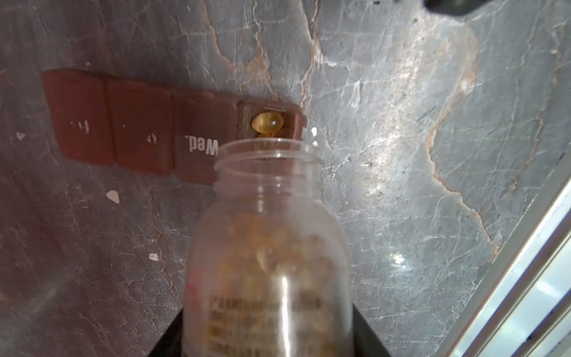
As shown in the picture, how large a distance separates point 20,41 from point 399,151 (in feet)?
0.642

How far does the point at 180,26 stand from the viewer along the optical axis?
109 millimetres

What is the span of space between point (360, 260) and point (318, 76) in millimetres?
108

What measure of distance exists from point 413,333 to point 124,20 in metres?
0.252

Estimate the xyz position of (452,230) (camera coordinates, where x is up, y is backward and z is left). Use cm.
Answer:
(-2.7, -15.1, -9.3)

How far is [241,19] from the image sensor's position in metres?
0.107

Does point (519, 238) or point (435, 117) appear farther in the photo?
point (519, 238)

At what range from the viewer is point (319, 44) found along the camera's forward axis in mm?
111

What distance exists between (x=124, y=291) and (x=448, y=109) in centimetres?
24.0

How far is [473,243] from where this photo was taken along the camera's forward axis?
0.155 m

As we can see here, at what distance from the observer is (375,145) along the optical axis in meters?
0.131

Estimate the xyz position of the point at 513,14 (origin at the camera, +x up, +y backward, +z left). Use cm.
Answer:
(6.0, -10.5, -8.9)

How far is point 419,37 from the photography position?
0.109 meters

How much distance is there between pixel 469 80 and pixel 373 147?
47 millimetres

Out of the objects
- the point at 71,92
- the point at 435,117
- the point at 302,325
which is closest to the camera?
the point at 302,325

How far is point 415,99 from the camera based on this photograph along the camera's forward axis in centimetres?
12.0

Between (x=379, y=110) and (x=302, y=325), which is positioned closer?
(x=302, y=325)

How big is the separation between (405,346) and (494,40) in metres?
0.192

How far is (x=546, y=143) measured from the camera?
12.7cm

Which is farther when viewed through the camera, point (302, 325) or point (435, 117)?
point (435, 117)

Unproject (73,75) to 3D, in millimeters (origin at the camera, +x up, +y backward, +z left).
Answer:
(41, -99, 90)

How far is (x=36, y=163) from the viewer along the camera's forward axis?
14.4 centimetres

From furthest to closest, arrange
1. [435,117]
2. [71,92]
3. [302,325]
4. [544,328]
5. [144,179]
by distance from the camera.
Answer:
[544,328]
[144,179]
[435,117]
[71,92]
[302,325]
